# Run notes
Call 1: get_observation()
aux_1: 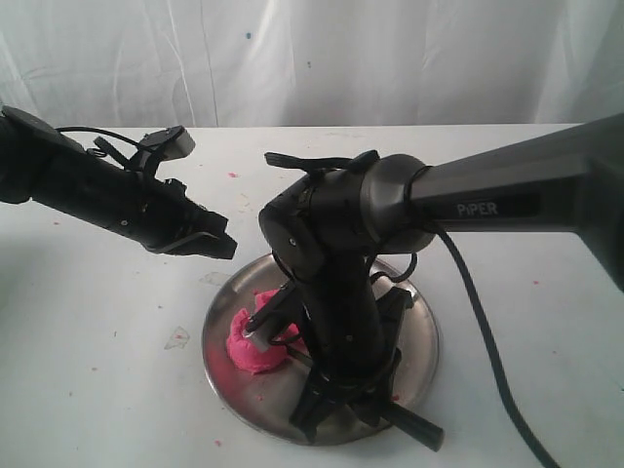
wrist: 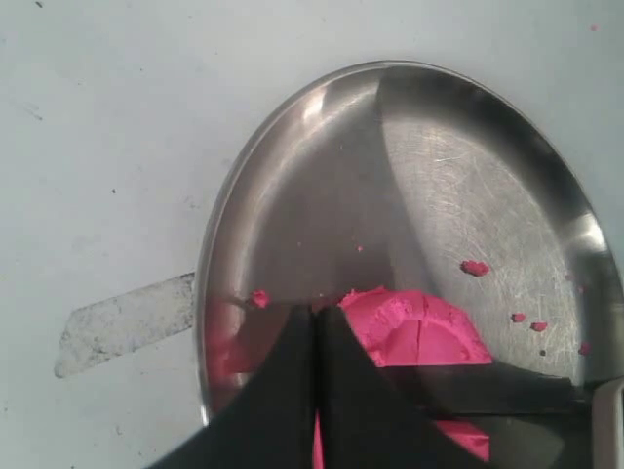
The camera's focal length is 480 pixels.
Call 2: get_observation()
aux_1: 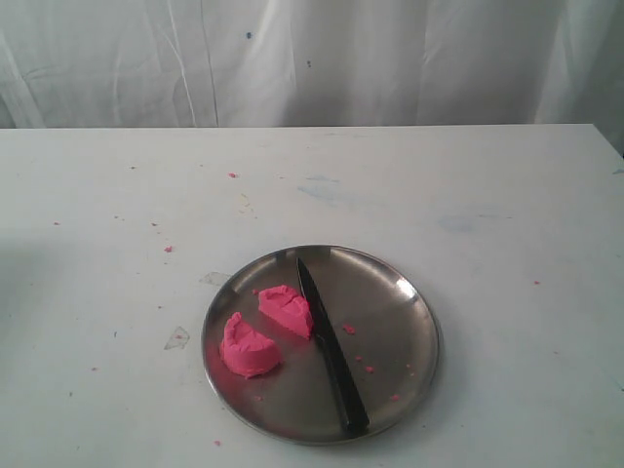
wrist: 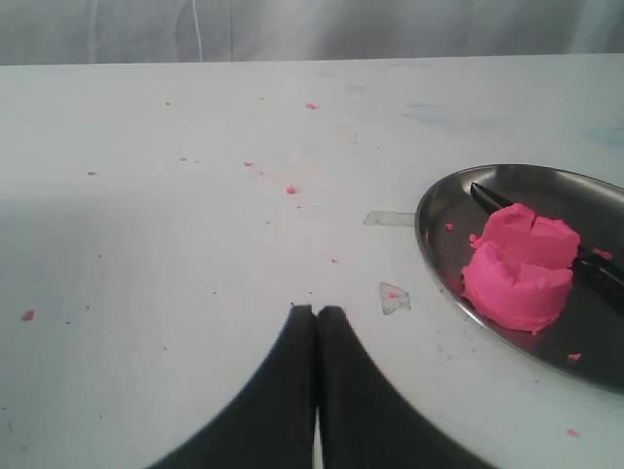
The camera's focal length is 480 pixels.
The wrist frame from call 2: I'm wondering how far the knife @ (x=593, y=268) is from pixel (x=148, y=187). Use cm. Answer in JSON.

{"value_cm": 37.2}

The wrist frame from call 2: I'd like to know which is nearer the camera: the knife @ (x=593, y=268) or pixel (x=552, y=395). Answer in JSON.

{"value": "pixel (x=552, y=395)"}

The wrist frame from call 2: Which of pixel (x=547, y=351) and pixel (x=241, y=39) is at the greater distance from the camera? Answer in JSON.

{"value": "pixel (x=241, y=39)"}

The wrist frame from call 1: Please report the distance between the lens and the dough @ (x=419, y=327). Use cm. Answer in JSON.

{"value_cm": 18.9}

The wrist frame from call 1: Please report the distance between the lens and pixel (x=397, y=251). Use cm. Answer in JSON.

{"value_cm": 23.5}

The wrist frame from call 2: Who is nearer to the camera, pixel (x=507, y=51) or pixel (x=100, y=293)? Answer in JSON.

{"value": "pixel (x=100, y=293)"}

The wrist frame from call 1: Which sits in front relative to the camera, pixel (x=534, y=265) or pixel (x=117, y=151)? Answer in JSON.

{"value": "pixel (x=117, y=151)"}

